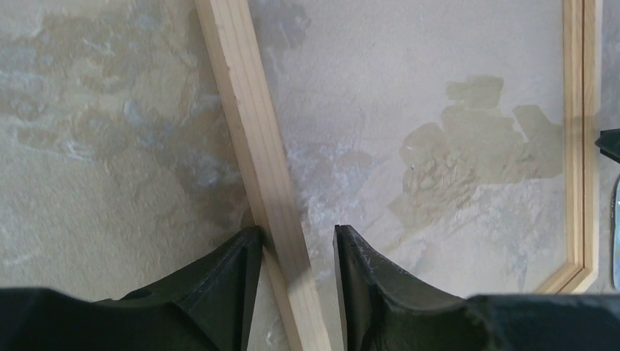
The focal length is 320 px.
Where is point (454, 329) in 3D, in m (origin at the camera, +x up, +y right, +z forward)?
(-0.018, 0.016, 0.035)

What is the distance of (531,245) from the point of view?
11.42 inches

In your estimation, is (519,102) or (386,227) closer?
(386,227)

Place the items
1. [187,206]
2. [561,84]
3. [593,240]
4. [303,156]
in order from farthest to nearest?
1. [593,240]
2. [561,84]
3. [303,156]
4. [187,206]

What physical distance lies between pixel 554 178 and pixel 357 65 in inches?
9.95

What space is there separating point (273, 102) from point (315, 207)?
0.191 ft

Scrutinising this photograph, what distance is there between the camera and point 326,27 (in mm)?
161

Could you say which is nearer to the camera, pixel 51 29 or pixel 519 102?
pixel 51 29

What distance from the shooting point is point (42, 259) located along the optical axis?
0.374 feet

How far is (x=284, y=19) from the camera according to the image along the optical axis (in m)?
0.149

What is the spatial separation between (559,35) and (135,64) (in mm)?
337

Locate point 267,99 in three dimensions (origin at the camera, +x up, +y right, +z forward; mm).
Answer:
(32, -18, 137)

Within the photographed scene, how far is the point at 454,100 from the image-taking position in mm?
215

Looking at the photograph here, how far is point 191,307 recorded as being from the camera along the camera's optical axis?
6.5 centimetres

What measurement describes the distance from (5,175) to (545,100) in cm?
36.0

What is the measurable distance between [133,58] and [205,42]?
29mm

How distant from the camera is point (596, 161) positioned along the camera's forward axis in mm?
309

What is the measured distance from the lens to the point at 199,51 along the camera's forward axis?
13.3cm

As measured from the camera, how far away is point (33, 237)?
0.112m

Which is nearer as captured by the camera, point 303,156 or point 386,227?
point 303,156

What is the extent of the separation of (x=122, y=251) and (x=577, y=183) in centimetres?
40.2

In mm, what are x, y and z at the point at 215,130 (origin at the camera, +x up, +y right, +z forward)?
(20, -41, 139)

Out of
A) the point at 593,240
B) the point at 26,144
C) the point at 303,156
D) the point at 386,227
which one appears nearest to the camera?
the point at 26,144
